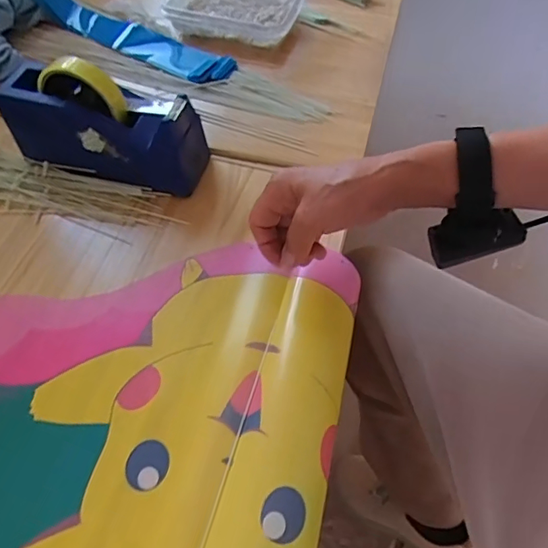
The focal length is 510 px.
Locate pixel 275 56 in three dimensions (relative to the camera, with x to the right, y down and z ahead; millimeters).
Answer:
(2, -298, 689)

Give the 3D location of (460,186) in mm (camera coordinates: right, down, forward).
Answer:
(137, -64, 368)

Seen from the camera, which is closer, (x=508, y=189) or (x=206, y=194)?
(x=508, y=189)

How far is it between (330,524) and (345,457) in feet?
0.345

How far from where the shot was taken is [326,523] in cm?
83.7

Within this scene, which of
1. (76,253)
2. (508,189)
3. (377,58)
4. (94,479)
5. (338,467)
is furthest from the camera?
(338,467)

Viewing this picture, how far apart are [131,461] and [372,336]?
0.251 metres

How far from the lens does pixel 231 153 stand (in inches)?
23.33

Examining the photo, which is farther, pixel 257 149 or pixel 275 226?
pixel 257 149

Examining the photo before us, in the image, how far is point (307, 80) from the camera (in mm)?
633

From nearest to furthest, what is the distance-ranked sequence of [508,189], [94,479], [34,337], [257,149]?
[508,189] → [94,479] → [34,337] → [257,149]

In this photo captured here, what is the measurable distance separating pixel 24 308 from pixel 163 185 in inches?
7.16

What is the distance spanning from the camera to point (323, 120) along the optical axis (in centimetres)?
61.1

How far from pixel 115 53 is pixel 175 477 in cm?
55.8

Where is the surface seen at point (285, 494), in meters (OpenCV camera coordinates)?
(0.009, 0.163, 0.384)

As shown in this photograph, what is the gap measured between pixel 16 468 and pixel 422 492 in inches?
20.35

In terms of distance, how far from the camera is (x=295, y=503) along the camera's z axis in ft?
1.251

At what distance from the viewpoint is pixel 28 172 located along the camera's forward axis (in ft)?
1.879

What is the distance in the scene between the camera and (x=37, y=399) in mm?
444

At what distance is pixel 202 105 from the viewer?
62.5 centimetres

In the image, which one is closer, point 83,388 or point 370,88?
point 83,388

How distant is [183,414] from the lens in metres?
0.433

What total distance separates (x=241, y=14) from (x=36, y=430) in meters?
0.554
